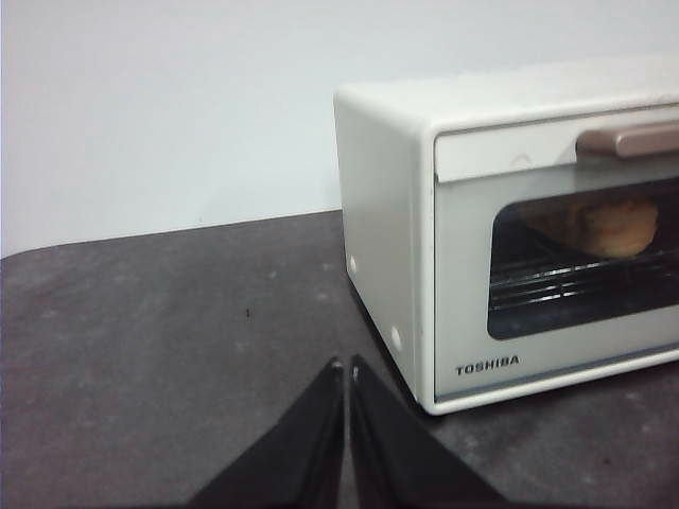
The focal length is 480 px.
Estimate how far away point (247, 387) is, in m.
0.37
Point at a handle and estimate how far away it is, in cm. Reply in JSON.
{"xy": [647, 138], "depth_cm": 21.9}
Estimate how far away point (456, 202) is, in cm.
24.1
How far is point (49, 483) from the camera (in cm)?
30.2
